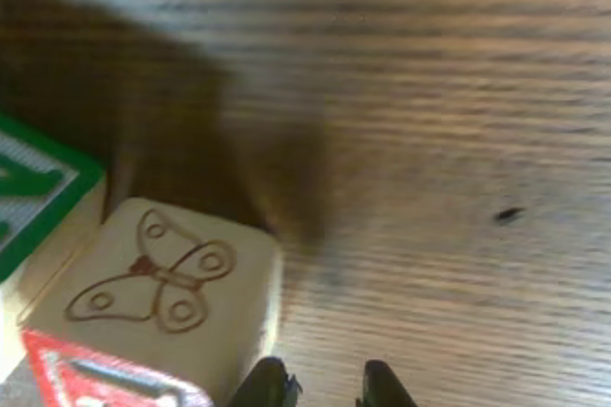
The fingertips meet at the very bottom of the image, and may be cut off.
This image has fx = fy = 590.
Lining up the fingers on the butterfly block at (x=148, y=329) means moving them 2.4 cm left and 1.6 cm up.
